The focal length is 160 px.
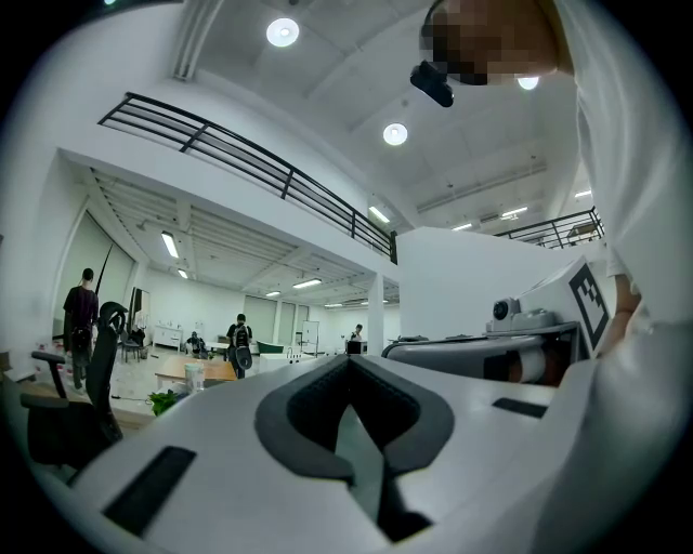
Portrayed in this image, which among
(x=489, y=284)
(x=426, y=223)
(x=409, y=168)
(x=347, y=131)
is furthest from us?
(x=426, y=223)

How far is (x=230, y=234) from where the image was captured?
2548 millimetres

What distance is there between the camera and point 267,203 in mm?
1945

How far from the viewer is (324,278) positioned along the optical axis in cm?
494.3

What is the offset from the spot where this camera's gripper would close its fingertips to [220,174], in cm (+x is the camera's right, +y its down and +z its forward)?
(-153.5, -128.9, 139.5)

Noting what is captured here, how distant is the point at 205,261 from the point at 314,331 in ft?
15.152

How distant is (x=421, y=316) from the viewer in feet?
11.860

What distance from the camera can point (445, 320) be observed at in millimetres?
3287

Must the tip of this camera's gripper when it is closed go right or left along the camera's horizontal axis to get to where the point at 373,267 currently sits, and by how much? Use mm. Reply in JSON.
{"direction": "right", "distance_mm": 553}

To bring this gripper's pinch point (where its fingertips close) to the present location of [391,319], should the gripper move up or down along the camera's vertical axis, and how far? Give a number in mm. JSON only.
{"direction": "down", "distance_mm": 1889}

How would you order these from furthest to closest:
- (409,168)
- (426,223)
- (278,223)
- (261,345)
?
(426,223), (261,345), (409,168), (278,223)

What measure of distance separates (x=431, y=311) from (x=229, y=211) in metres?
4.171

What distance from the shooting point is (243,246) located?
2.973 m

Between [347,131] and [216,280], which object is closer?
[347,131]

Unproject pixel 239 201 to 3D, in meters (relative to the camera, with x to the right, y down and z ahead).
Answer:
(-1.283, -0.900, 1.672)

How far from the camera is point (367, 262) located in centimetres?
330.6

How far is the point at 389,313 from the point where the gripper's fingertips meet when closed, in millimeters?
7481

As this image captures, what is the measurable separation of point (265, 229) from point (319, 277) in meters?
2.875

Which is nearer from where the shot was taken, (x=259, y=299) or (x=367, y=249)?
(x=367, y=249)

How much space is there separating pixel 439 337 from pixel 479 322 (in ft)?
3.071

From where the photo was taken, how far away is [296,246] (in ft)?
9.795

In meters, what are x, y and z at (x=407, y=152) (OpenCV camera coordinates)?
(1.940, -3.948, 4.280)

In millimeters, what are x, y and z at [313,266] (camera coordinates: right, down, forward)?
(-819, -239, 4022)

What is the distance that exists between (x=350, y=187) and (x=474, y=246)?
3464 mm

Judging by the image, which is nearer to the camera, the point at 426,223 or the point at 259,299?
the point at 259,299

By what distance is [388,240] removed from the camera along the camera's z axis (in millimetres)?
4716

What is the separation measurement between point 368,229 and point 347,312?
4409 mm
